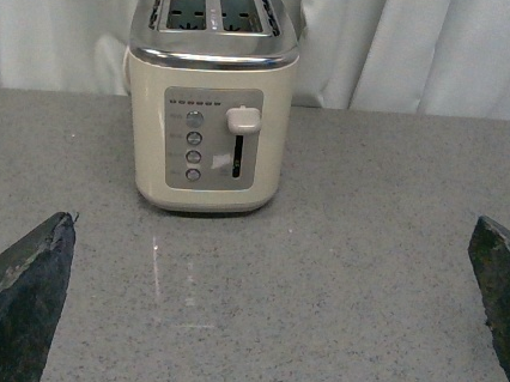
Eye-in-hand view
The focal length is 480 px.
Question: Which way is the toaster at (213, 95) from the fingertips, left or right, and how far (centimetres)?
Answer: Roughly 1.8 cm left for the toaster at (213, 95).

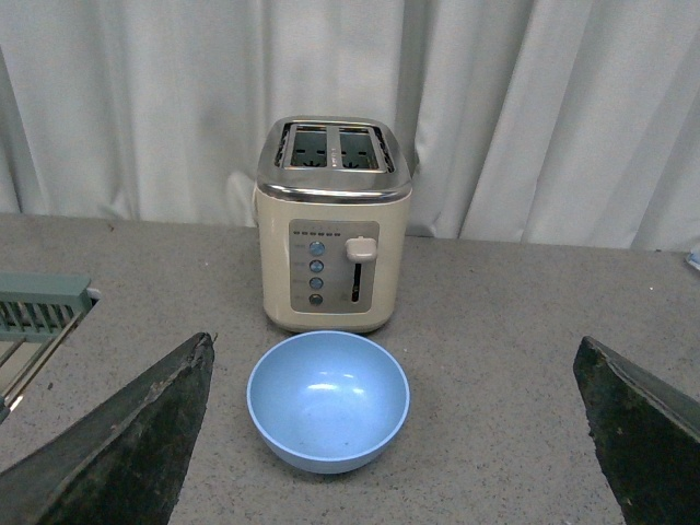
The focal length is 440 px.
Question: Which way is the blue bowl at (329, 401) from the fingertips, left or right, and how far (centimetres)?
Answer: Roughly 2.9 cm left for the blue bowl at (329, 401).

